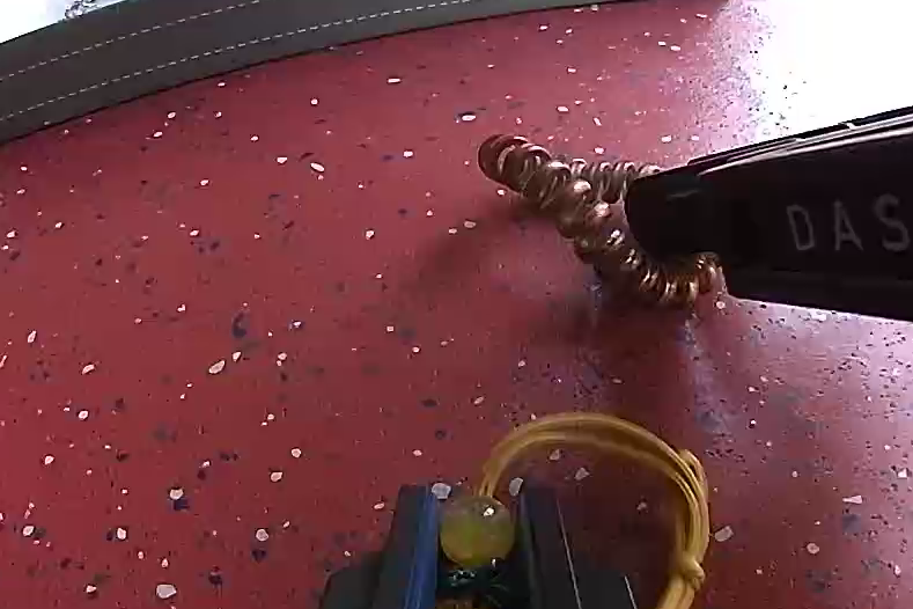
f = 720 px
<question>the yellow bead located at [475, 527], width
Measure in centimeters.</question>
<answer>1.1 centimeters</answer>
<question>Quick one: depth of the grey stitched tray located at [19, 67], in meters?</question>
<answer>0.175 meters</answer>
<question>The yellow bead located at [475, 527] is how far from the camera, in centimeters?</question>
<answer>10.6 centimeters</answer>
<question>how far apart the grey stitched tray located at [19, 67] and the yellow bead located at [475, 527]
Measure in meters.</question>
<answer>0.190 meters</answer>
